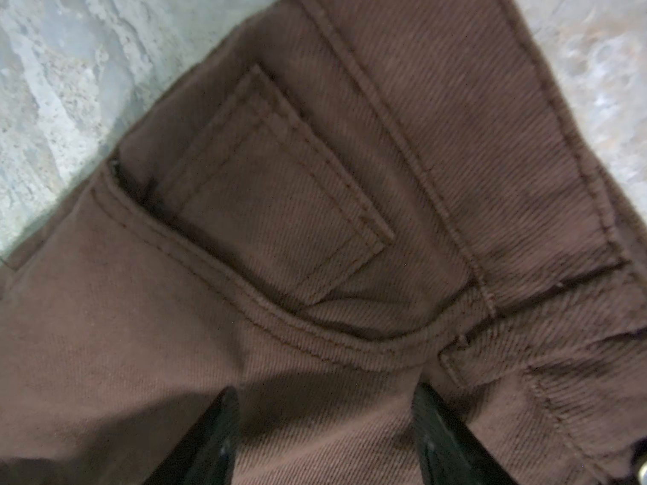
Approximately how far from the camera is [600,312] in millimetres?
76

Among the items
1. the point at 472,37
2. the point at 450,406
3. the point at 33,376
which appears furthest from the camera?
the point at 33,376

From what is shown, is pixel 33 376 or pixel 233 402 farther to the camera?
pixel 33 376

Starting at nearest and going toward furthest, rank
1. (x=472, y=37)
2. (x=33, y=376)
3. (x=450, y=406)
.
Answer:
(x=472, y=37)
(x=450, y=406)
(x=33, y=376)

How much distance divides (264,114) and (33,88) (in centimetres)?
9.1

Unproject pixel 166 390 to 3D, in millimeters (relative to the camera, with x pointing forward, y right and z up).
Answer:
(105, -57, -51)

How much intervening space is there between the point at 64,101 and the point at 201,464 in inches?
4.68

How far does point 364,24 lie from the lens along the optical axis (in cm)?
7.2

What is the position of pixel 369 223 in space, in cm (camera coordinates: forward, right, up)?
(8.4, 1.4, 0.5)

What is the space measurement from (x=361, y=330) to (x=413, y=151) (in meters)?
0.052

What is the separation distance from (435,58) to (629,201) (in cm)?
6.2

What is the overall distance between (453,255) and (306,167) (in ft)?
0.158

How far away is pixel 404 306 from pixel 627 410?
0.218 ft

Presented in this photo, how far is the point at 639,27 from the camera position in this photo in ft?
0.229

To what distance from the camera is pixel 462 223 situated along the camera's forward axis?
0.080 metres

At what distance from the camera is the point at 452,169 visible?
78mm

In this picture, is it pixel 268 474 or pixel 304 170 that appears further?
pixel 268 474

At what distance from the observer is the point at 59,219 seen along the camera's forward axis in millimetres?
110

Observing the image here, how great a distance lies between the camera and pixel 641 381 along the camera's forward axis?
79 millimetres

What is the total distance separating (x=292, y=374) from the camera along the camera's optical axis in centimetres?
9.6

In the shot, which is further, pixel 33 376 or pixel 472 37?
pixel 33 376

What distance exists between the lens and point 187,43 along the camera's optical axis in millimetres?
89

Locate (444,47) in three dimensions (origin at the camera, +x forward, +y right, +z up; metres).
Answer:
(0.071, 0.030, 0.046)
